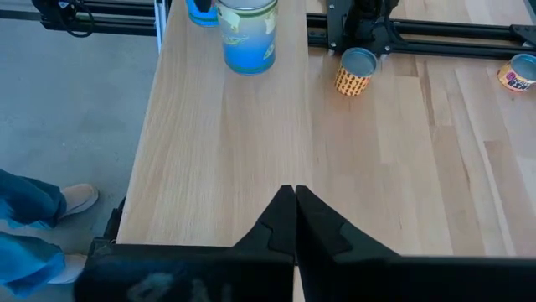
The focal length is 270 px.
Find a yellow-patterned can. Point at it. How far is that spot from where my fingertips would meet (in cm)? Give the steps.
Where the fingertips would meet: pixel (295, 194), depth ≈ 10.9 cm
Yellow-patterned can: pixel (516, 75), depth ≈ 50.5 cm
Forward = object depth - fingertip depth = 50.5 - 10.9 = 39.6 cm
Right of the fingertips ≈ 45.4 cm
Down from the fingertips ≈ -15.5 cm
Total distance = sqrt(forward^2 + right^2 + down^2) = sqrt(39.6^2 + 45.4^2 + (-15.5)^2) = 62.2 cm
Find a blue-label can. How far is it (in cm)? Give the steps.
Pixel: (246, 23)
Edge pixels: (222, 37), (275, 37)
Size in pixels = 275 - 222 = 53 px
Physical size ≈ 5.9 cm
Depth = focal length * physical size / size in pixels = 270 * 5.9 / 53 = 30.1 cm
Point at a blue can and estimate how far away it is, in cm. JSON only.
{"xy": [205, 19], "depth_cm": 36.4}
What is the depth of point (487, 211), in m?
0.429
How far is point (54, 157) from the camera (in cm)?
128.6
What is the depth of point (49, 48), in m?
1.559
